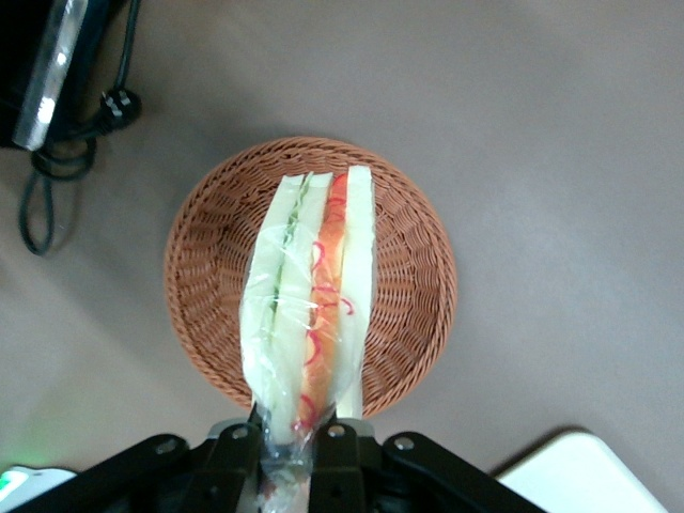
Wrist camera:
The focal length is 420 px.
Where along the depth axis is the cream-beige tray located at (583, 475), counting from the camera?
In this image, the depth of the cream-beige tray located at (583, 475) is roughly 18.1 inches.

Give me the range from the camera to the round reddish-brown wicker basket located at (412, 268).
The round reddish-brown wicker basket located at (412, 268) is at a depth of 17.0 inches.

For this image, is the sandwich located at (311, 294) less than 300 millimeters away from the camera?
yes

